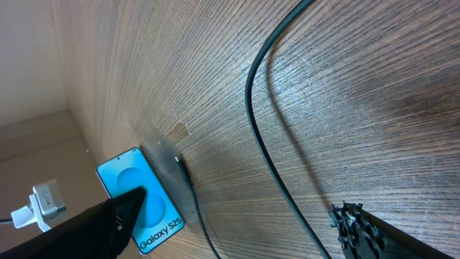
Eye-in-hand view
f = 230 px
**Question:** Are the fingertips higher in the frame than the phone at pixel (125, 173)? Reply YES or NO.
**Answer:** NO

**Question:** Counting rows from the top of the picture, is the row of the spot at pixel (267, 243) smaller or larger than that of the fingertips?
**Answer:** larger

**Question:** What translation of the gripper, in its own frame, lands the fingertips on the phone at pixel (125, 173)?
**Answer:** 0.150 m left, 0.127 m down and 0.207 m forward

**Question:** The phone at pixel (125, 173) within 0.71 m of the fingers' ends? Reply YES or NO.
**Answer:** YES

